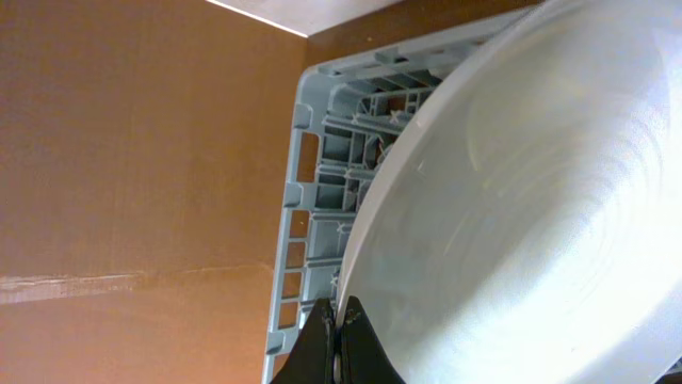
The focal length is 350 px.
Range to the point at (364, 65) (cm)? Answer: Around 33.5 centimetres.
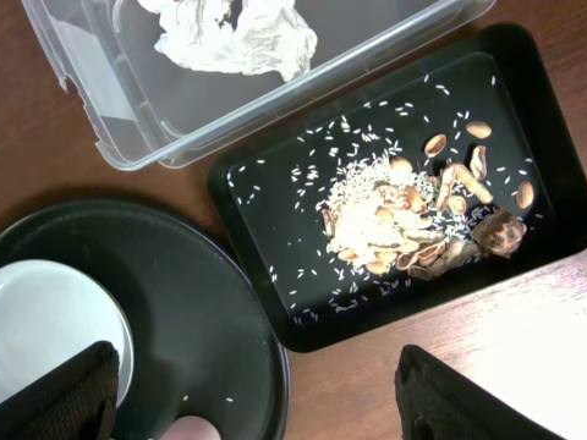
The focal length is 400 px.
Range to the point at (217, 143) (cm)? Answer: Around 35.9 centimetres.
